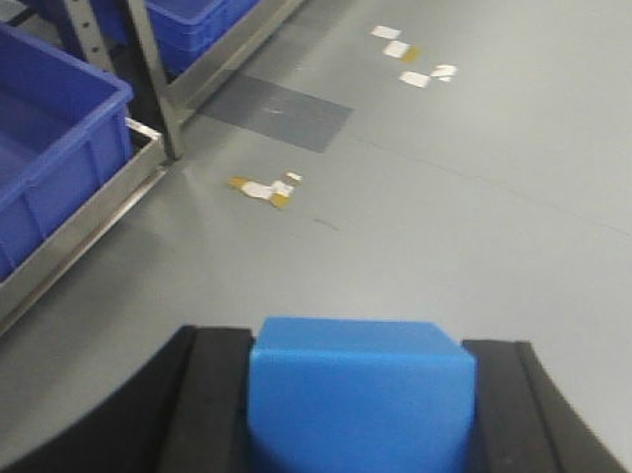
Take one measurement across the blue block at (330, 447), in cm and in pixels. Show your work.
Real size ≈ 3.1 cm
Edges: (252, 447), (465, 448)
Size in pixels = √((465 - 252)² + (448 - 447)²) = 213 px
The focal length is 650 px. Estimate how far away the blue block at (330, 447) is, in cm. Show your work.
Depth = focal length × real size / size in pixels = 650 × 3.1 / 213 = 9.5 cm
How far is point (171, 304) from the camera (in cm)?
127.6
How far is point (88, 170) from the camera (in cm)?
108.8
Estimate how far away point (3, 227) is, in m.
0.980
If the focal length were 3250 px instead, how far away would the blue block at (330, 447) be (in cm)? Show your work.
Depth = focal length × real size / size in pixels = 3250 × 3.1 / 213 = 47.3 cm
